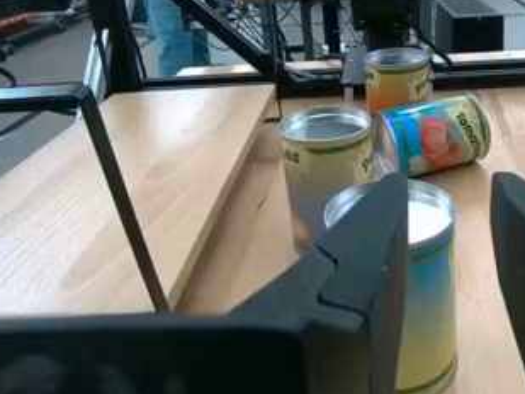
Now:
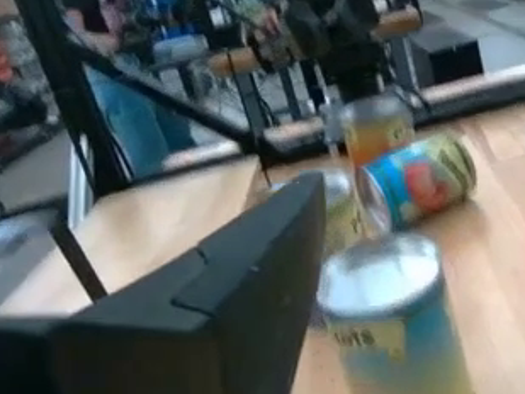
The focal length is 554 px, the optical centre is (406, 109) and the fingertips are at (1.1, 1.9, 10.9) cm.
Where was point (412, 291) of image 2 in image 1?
[421, 237]
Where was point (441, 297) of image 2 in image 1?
[446, 250]
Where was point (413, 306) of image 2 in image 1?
[419, 252]
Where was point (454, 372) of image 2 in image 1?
[443, 325]
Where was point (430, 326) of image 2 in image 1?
[431, 276]
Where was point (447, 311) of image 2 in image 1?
[449, 265]
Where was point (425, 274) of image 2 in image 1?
[436, 224]
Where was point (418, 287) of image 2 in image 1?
[428, 235]
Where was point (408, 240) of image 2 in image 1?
[422, 188]
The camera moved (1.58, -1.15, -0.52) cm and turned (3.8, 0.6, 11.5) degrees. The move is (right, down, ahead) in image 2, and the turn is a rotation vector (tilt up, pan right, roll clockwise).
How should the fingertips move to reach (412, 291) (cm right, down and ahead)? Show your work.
Match in image 1: (421, 237)
Lens distortion: small
Corrected for the turn = (421, 237) rotated by (-3.8, -0.6, -11.5) degrees = (445, 271)
Disparity in x = 445 − 412 = 33 px
Pixels from centre = 445 − 406 = 39 px
Depth = (focal length × move right − pixels from centre × move ahead) / disparity = (554 × 1.58 − 39 × (-0.52)) / 33 = (875.32 − (-20.28)) / 33 = 895.6 / 33 = 27.1 cm
Right of the camera = (x − centre x) × depth / focal length = (412 − 406) × 27.1 / 554 = 0.3 cm
Down from the camera = (y − centre y) × depth / focal length = (291 − 109) × 27.1 / 554 = 8.9 cm
From the fingertips = (right, down, depth) − fingertips = (0.3, 8.9, 27.1) − (1.1, 1.9, 10.9) = (-0.8, 7.0, 16.2) cm
Would the fingertips close on that exact spot? no
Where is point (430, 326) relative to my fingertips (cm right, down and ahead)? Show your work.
Match in image 1: (431, 276)
Lens distortion: small
Corrected for the turn = (431, 276) rotated by (-3.8, -0.6, -11.5) degrees = (463, 309)
Disparity in x = 463 − 430 = 33 px
Pixels from centre = 463 − 406 = 57 px
Depth = (focal length × move right − pixels from centre × move ahead) / disparity = (554 × 1.58 − 57 × (-0.52)) / 33 = (875.32 − (-29.64)) / 33 = 904.96 / 33 = 27.4 cm
Right of the camera = (x − centre x) × depth / focal length = (430 − 406) × 27.4 / 554 = 1.2 cm
Down from the camera = (y − centre y) × depth / focal length = (326 − 109) × 27.4 / 554 = 10.7 cm
From the fingertips = (right, down, depth) − fingertips = (1.2, 10.7, 27.4) − (1.1, 1.9, 10.9) = (0.1, 8.8, 16.5) cm
Would the fingertips close on that exact spot? no
